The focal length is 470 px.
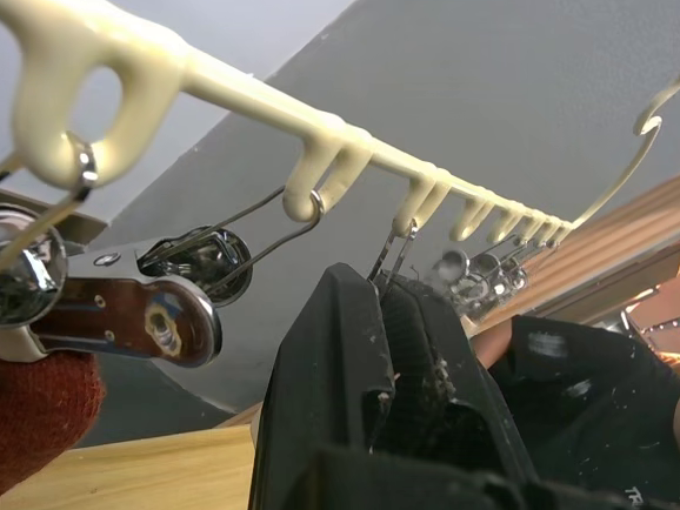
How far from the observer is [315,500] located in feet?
0.156

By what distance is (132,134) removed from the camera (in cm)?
7.0

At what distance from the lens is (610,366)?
0.808 metres

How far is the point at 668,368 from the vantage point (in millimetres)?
786

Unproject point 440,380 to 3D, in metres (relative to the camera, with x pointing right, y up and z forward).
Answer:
(0.014, -0.018, 0.066)

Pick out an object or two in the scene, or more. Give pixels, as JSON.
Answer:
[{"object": "rust red sock", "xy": [13, 413]}]

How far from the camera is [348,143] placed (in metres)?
0.083

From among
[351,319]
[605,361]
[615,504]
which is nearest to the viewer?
[615,504]

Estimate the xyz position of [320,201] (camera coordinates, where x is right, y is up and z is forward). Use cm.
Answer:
(-0.4, 1.0, 8.7)

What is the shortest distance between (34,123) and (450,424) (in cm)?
7.1

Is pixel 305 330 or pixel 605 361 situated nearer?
pixel 305 330

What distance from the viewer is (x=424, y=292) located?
8.4cm

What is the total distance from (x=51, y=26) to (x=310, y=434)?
0.061 m

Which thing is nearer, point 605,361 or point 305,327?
point 305,327

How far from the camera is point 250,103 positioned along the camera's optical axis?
0.074 m

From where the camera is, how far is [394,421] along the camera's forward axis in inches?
2.67

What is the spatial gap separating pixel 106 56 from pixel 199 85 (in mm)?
14
